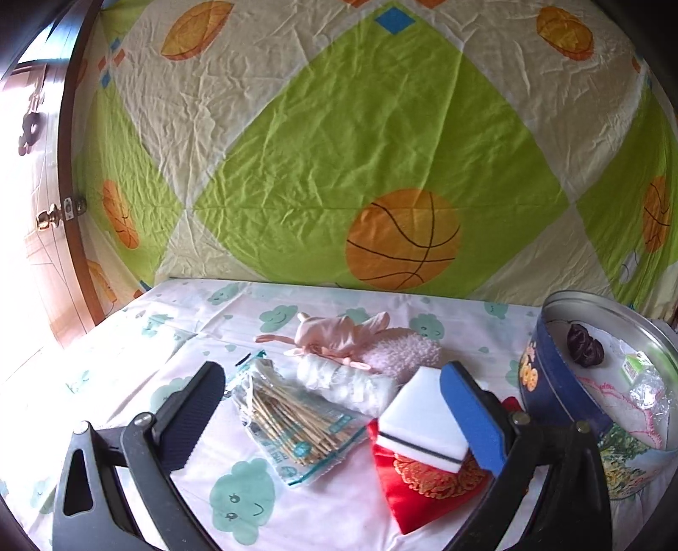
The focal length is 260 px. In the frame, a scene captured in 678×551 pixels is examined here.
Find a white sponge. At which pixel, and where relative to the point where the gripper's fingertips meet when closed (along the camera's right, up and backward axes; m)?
[419, 420], offset (0.049, -0.038, 0.005)

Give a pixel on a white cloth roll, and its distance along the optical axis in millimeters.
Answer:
(343, 377), 190 millimeters

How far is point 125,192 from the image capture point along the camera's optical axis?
361 mm

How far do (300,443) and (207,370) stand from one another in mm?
98

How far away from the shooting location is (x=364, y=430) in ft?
0.553

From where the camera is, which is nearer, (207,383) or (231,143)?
(207,383)

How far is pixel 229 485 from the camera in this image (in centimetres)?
13.1

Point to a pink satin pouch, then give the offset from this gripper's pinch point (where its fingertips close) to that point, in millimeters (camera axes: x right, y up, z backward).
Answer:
[335,334], offset (4, -3, -87)

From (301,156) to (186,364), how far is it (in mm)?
272

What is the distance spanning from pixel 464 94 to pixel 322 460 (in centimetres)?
37.5

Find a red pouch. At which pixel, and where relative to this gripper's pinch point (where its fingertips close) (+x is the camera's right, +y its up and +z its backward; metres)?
(428, 487), offset (0.055, -0.076, 0.024)

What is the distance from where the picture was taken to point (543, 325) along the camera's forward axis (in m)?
0.173

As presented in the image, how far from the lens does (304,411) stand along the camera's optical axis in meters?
0.178

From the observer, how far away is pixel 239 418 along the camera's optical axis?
188 millimetres

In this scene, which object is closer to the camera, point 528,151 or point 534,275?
point 528,151

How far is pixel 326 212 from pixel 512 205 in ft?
0.792

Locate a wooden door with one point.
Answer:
[37, 211]

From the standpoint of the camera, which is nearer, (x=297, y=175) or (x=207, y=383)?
(x=207, y=383)

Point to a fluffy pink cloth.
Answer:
(402, 354)

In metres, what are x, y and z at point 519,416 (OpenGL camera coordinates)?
(0.065, -0.043, -0.063)

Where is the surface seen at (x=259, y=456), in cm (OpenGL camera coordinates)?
(-5.2, -12.2, -15.6)

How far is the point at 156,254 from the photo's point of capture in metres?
0.430

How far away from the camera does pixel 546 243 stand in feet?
0.906
